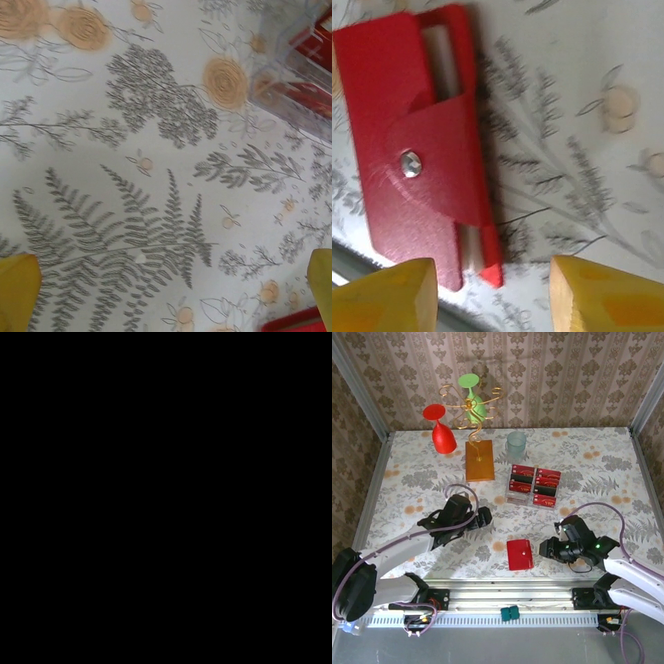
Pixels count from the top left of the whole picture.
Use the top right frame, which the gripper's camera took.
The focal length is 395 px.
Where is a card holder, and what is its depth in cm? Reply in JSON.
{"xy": [415, 186], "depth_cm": 14.8}
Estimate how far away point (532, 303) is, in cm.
15.0
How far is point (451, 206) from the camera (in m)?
0.14
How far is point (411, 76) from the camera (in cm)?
13.5
